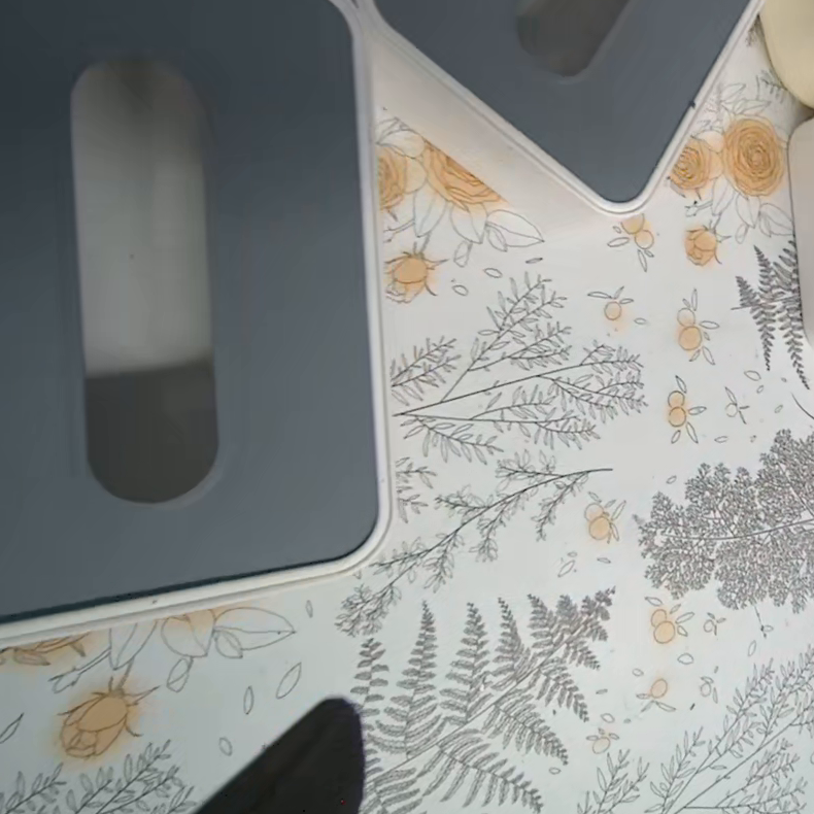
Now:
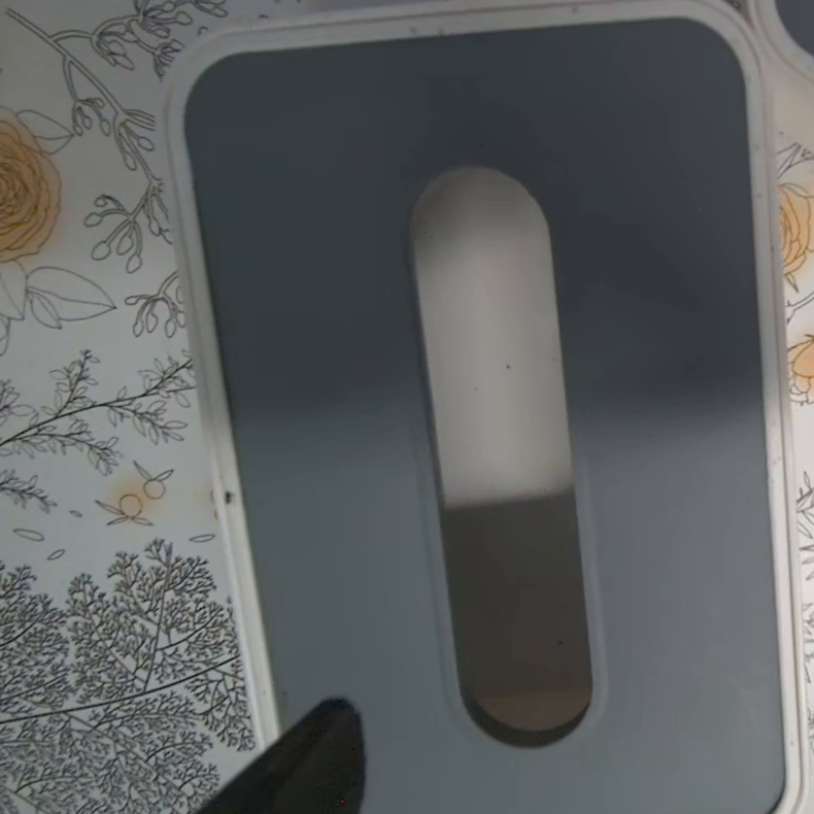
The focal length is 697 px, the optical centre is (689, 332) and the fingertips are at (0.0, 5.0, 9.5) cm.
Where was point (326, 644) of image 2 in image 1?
out of view
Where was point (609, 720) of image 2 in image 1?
[228, 481]
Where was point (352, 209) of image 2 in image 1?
[17, 63]
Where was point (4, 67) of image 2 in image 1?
out of view
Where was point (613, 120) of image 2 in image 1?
[255, 42]
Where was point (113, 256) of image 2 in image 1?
out of view
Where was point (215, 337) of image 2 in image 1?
out of view
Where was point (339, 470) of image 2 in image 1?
out of view
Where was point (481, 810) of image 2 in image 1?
[102, 565]
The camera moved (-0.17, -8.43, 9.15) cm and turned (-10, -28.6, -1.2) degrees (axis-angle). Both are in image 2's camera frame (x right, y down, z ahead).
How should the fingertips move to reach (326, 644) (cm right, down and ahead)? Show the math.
In image 1: out of view, so can't triangulate
Estimated depth ≈ 15.8 cm
Right of the camera ≈ -8.3 cm
Down from the camera ≈ 6.6 cm
From the fingertips = (right, down, depth) − fingertips = (-8.3, 6.6, 15.8) − (0.0, 5.0, 9.5) = (-8.3, 1.6, 6.3) cm
If I closed now, would that point be between the fingertips? no
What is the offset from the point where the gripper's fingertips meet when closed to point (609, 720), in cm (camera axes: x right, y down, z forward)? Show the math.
In image 1: (228, 481)
Lens distortion: small
Without the rotation = (228, 481) rotated by (10, 28.6, 1.2) degrees = (633, 336)
Shift in y = 336 − 720 = -384 px
Pixels from centre = 336 − 332 = 4 px
Depth = (focal length × move down − pixels from centre × move ahead) / shift = (697 × (-8.43) − 4 × 9.15) / (-384) = (-5875.71 − 36.6) / (-384) = -5912.31 / (-384) = 15.4 cm
Right of the camera ≈ -1.8 cm
Down from the camera ≈ 8.1 cm
From the fingertips = (right, down, depth) − fingertips = (-1.8, 8.1, 15.4) − (0.0, 5.0, 9.5) = (-1.8, 3.1, 5.9) cm
If I closed now, would that point be between the fingertips? no
